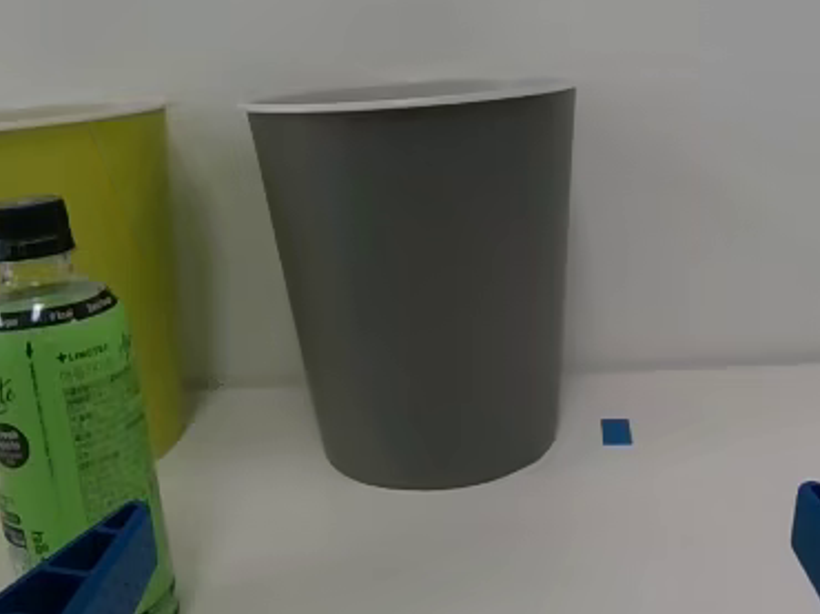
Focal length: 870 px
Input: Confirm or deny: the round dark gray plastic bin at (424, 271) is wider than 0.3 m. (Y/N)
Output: N
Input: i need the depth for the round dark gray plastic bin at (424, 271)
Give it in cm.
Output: Estimated at 46.5 cm.
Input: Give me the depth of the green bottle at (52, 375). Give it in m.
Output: Roughly 0.334 m.
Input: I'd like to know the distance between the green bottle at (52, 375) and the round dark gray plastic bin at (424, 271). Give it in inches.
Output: About 7.6 in, straight-line.
